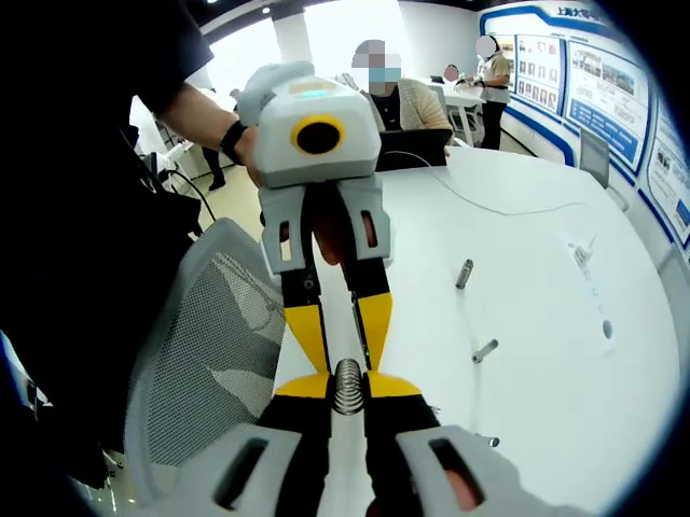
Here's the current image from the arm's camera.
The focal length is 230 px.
> At what distance from the camera does point (253, 336) appear? Measure in cm.
31.9
> the depth at point (507, 133)? Measure in cm.
249.2
> Relative to the camera, is point (411, 175) farther off than point (184, 333)?
Yes
> Measure point (507, 133) to point (184, 333), straight line. Measure in cm.
418.6
> Report the point-to-point distance between point (378, 144) and point (411, 175). Measure in cm.
48.0
> Estimate how far point (456, 402) lies from point (425, 222) in the physical scene. Measure in cm.
32.7
